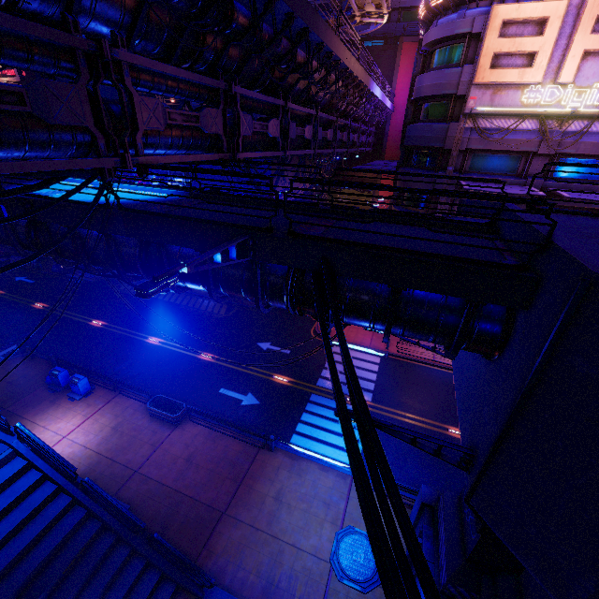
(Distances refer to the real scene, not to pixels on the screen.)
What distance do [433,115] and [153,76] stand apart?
19654mm

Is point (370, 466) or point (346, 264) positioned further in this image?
point (346, 264)

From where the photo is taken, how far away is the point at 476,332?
6.52 m

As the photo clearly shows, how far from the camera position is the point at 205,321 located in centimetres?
2725

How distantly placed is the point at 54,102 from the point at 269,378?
18179mm

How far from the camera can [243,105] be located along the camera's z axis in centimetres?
1227

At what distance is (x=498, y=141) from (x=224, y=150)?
17.8m

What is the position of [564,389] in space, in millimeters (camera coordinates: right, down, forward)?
(4021, 1369, 4539)

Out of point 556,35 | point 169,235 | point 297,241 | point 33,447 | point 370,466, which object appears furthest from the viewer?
point 556,35

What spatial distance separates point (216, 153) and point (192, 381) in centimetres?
1536

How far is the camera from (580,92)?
16.3m

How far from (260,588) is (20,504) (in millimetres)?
9028

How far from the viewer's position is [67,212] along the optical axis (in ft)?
29.5

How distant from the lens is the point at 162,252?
8531 mm

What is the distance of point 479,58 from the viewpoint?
16.7 m

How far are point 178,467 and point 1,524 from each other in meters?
6.47

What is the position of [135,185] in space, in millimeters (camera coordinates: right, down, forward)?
(-6843, -4737, 12477)

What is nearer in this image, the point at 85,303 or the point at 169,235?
the point at 169,235

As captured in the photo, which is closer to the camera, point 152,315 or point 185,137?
point 185,137

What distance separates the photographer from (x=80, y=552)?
10258mm

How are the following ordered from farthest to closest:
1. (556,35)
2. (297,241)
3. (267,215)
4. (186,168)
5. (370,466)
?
(556,35) → (267,215) → (186,168) → (297,241) → (370,466)

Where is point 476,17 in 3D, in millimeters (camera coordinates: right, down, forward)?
(10104, -16076, 17062)

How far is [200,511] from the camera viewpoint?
524 inches
